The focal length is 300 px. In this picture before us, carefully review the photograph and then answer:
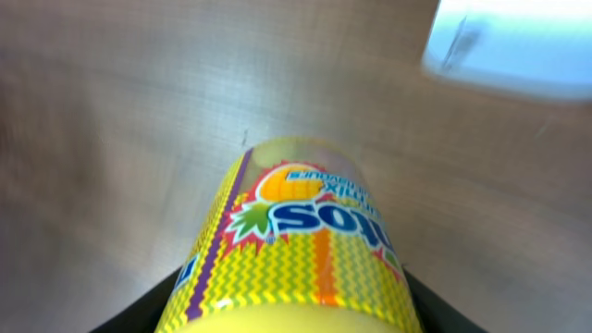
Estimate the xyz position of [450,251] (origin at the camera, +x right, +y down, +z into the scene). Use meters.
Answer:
(0.092, 0.050, 0.175)

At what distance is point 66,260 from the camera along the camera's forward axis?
260 mm

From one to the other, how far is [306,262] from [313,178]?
0.031 meters

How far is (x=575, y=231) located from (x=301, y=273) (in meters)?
0.182

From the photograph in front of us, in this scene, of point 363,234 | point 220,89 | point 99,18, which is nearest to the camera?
point 363,234

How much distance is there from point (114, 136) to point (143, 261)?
0.105 meters

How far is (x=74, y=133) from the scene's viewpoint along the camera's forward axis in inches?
10.27

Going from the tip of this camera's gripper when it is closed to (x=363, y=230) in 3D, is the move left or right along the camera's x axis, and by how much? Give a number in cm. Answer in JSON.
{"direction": "right", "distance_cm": 1.7}

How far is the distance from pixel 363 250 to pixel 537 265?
0.158 meters

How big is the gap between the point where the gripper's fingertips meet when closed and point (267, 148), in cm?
4.2

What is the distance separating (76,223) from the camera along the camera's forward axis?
0.845 ft

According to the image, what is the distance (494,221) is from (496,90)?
75mm

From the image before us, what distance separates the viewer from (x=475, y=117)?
0.567 ft

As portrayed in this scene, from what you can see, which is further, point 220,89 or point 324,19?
point 220,89

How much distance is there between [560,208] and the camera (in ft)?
0.526

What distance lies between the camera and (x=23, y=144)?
278mm

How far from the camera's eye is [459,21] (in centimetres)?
14.6

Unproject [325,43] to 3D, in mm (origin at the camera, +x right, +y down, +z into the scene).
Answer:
(21, -81, 199)

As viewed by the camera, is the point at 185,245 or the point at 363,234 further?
the point at 185,245

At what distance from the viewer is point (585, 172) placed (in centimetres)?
15.8

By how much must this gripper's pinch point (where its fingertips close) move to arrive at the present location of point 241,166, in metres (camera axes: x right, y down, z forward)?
(-0.016, -0.035, 0.002)

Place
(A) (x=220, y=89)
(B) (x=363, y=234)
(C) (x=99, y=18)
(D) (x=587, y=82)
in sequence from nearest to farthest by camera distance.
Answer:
(B) (x=363, y=234)
(D) (x=587, y=82)
(A) (x=220, y=89)
(C) (x=99, y=18)

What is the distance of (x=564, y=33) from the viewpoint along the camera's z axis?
5.19 inches

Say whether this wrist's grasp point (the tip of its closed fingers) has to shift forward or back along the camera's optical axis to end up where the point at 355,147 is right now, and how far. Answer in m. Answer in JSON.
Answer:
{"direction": "forward", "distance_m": 0.097}

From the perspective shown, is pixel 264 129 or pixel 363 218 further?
pixel 264 129

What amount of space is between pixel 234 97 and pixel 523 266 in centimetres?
20.7

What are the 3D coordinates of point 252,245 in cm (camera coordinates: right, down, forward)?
(-0.8, 1.7, 6.2)
